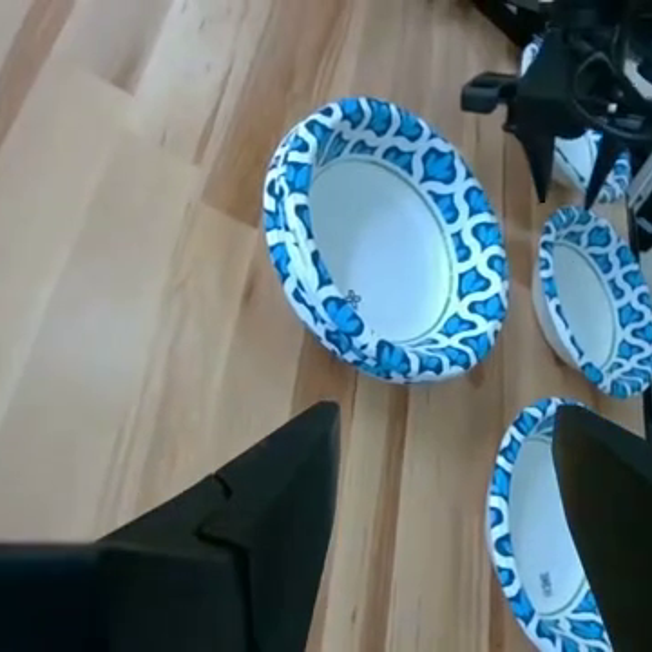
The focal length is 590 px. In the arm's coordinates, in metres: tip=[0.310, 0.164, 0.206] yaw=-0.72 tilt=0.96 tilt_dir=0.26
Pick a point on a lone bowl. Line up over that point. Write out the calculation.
Lone bowl: at (384, 245)
Spot straight below the gripper: (126, 519)
Gap right in the image ~ 0.140 m
Gap up in the image ~ 0.196 m
Image right, in the arm's axes = (cos(yaw), sin(yaw)) = (cos(-0.72), sin(-0.72)) = (0.752, -0.659)
Image up, in the arm's axes = (-sin(yaw), cos(yaw)) = (0.659, 0.752)
Move = gap right * image right + gap up * image up = 0.140 * (0.752, -0.659) + 0.196 * (0.659, 0.752) = (0.234, 0.055) m
Target = tip + move = (0.310, 0.164) + (0.234, 0.055) = (0.544, 0.219) m
Distance to move = sqrt(0.234**2 + 0.055**2) = 0.240 m
Lined up to begin with (within 0.02 m)? 0.240 >= 0.02, so no
